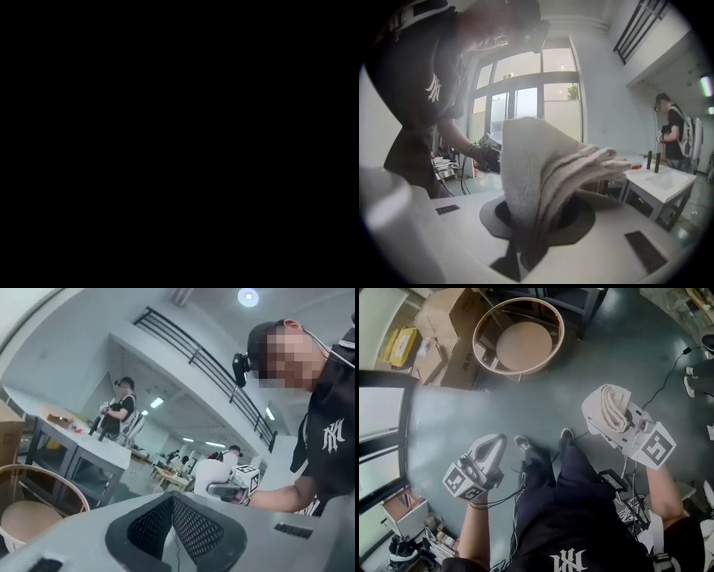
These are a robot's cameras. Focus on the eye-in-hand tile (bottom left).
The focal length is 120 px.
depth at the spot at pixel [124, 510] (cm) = 7.3
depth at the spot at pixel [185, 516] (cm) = 8.1
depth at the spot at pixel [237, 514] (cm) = 6.9
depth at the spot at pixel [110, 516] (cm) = 6.2
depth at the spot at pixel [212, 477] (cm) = 28.0
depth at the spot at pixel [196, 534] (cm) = 6.7
